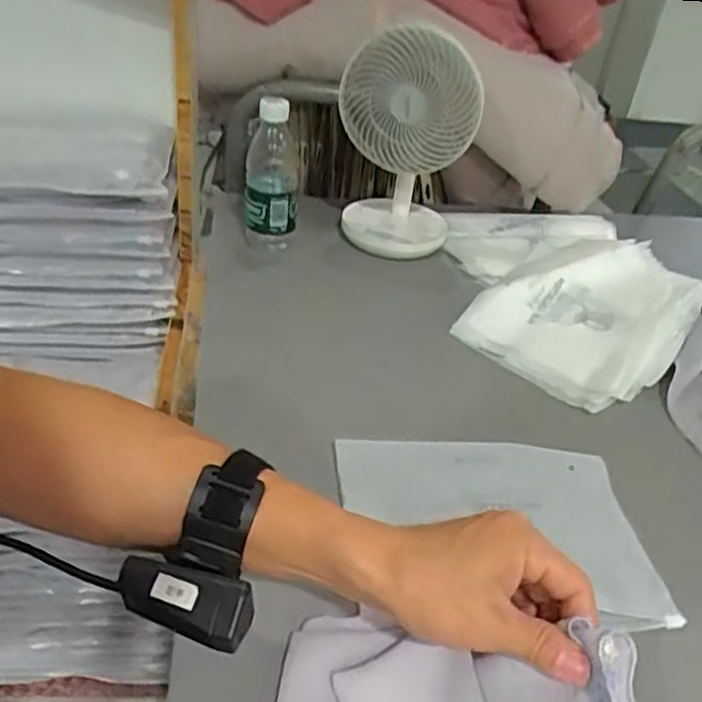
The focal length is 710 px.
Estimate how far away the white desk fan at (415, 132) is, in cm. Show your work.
Opposite edges: (409, 23), (409, 260)
Real size ≈ 27.6 cm
Size in pixels = 260 - 23 = 237 px
Depth = focal length × real size / size in pixels = 710 × 27.6 / 237 = 82.7 cm
